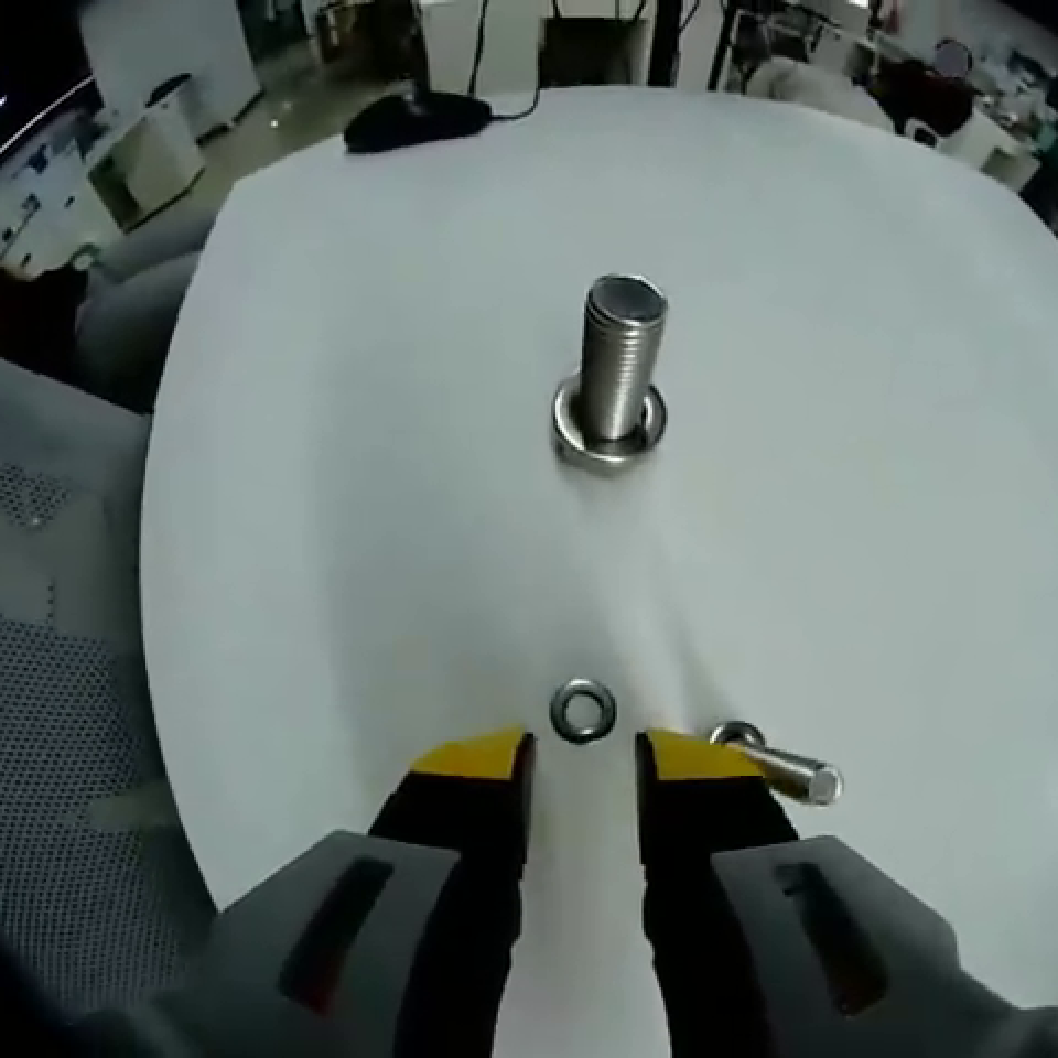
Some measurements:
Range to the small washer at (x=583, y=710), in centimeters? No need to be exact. Approximately 13 centimeters.
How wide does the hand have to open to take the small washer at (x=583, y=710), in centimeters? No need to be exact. 2 centimeters wide.
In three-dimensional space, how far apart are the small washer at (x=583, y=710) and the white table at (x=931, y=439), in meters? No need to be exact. Estimated: 0.19 meters.
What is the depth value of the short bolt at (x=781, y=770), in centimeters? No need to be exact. 8 centimeters, roughly.
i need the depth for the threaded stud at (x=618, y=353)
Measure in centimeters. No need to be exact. 10 centimeters.
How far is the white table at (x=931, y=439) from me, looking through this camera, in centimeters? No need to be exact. About 16 centimeters from the camera.
